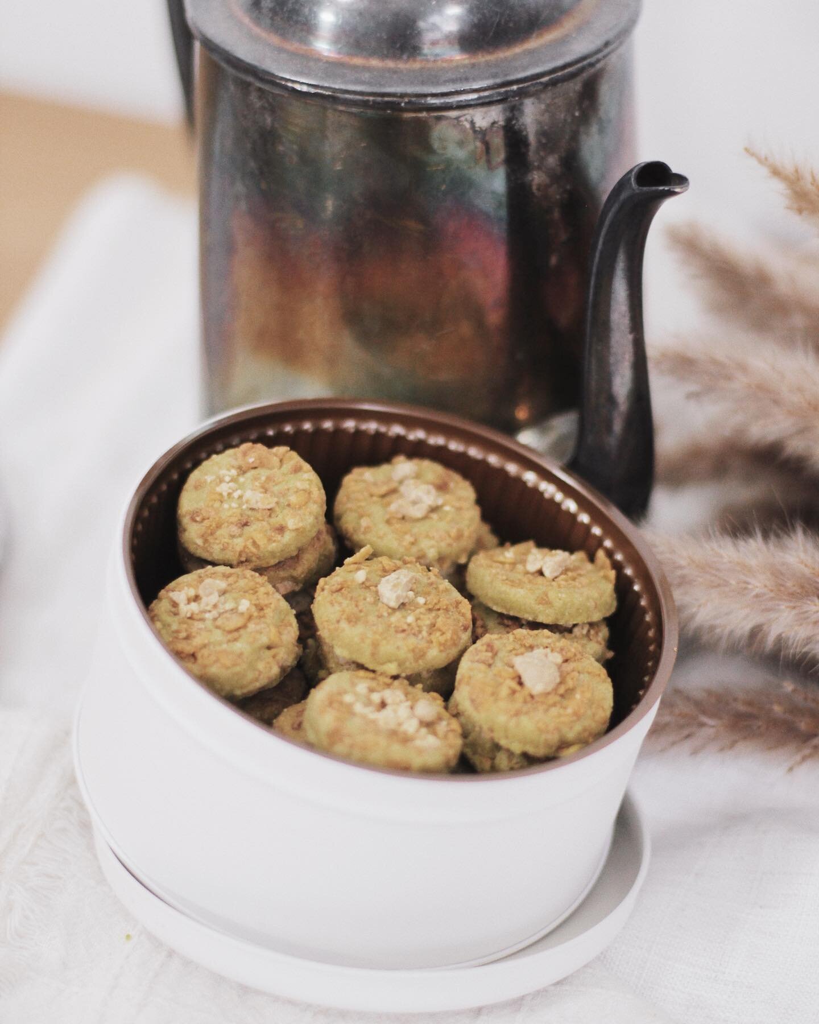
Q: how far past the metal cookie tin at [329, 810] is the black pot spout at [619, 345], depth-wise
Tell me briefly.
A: Something like 9.8 cm.
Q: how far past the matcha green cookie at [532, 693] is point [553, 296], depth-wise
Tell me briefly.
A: Something like 8.6 cm.
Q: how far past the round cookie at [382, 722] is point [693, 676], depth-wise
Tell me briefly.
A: Something like 13.8 cm.
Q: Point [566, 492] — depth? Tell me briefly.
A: Depth: 46.4 cm.
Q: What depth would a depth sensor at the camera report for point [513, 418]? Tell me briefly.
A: It's about 49.7 cm away.
